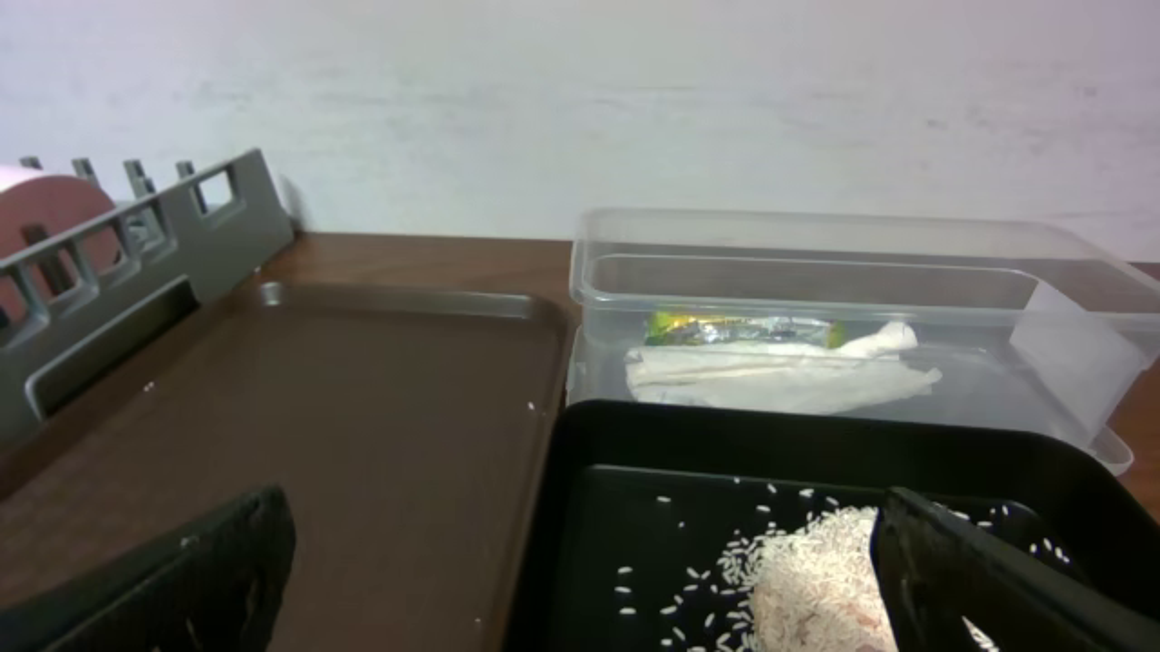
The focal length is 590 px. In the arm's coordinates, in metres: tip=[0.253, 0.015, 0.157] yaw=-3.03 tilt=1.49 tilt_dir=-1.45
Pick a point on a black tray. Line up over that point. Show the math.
Black tray: pixel (725, 471)
Going straight down, the gripper lands: below the picture
Error right in the picture ≈ 0.077 m
Error up in the picture ≈ 0.183 m
Picture right, in the arm's axes = (cos(yaw), sin(yaw)) = (cos(-3.03), sin(-3.03)) = (-0.994, -0.111)
Picture up, in the arm's axes = (-sin(yaw), cos(yaw)) = (0.111, -0.994)
Move = error right * picture right + error up * picture up = 0.077 * (-0.994, -0.111) + 0.183 * (0.111, -0.994) = (-0.056, -0.190) m
New position = tip + move = (0.253, 0.015) + (-0.056, -0.190) = (0.197, -0.175) m
Length of the move = sqrt((-0.056)^2 + (-0.190)^2) = 0.198 m
Lined up already (within 0.02 m)? 0.198 >= 0.02, so no
